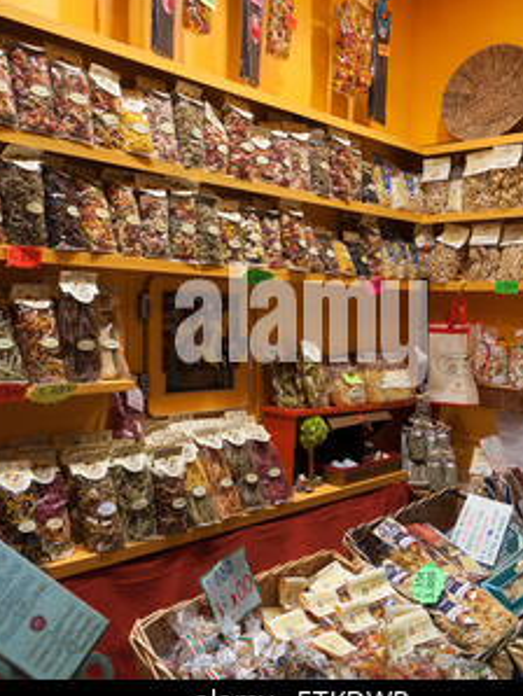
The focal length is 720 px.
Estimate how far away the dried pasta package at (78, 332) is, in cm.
235.0
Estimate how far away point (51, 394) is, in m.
2.182
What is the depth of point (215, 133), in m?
2.794
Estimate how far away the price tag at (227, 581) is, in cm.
177.9
